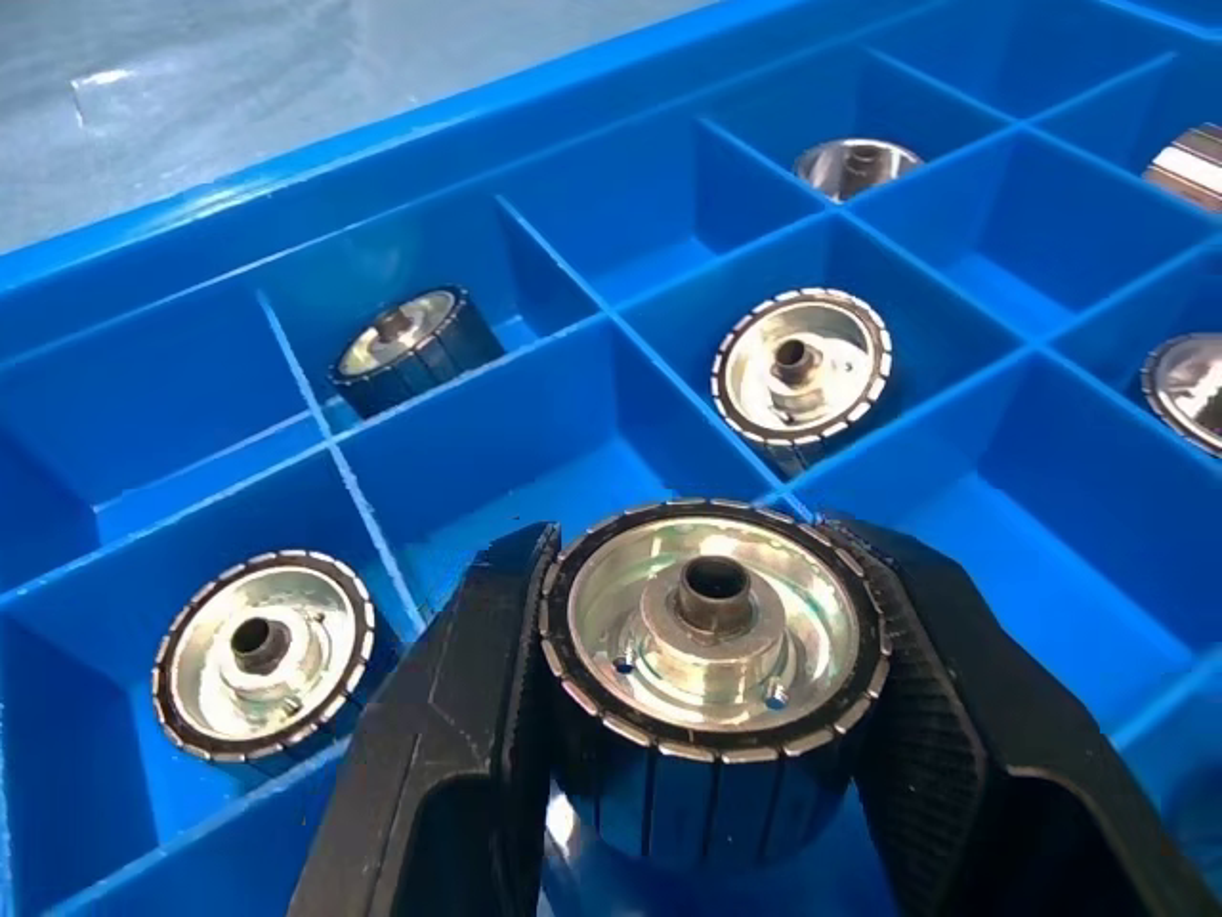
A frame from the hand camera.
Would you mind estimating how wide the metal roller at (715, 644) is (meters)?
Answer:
0.030 m
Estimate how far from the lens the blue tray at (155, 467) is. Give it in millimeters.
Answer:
164 mm
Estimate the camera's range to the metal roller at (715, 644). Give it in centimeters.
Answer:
7.2 cm
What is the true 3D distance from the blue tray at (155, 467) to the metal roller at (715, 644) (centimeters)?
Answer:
14.3 cm
